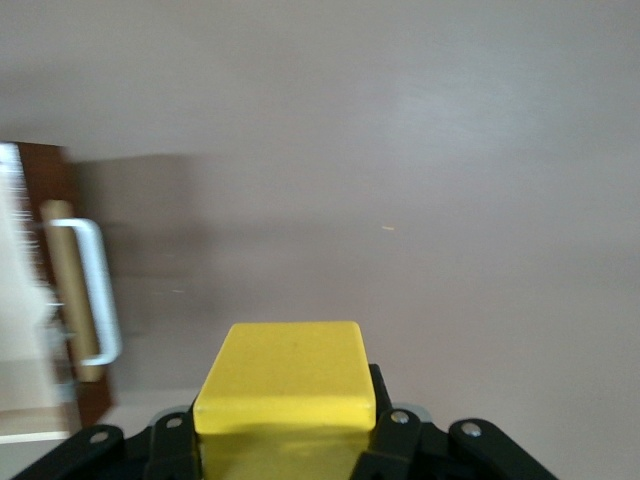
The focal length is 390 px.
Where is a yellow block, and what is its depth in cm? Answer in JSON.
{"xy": [285, 407], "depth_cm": 10.6}
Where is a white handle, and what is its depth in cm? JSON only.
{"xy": [87, 232], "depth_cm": 41.0}
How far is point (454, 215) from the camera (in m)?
0.51
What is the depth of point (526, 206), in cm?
49.5
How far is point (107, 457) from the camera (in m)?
0.11
